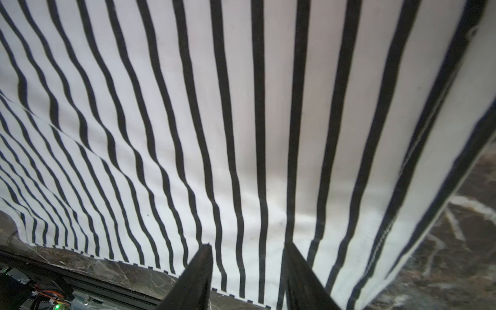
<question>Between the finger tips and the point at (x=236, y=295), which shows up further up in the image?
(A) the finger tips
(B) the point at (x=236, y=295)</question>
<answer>A</answer>
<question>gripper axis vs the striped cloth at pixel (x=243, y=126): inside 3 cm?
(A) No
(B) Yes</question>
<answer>A</answer>
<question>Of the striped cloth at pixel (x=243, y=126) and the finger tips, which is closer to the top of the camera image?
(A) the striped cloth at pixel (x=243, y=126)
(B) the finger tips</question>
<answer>A</answer>
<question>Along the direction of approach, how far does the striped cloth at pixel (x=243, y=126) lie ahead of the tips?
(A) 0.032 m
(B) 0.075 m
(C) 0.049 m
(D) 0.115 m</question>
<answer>A</answer>
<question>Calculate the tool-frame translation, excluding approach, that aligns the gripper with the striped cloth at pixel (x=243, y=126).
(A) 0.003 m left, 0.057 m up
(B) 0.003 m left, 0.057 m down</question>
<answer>A</answer>
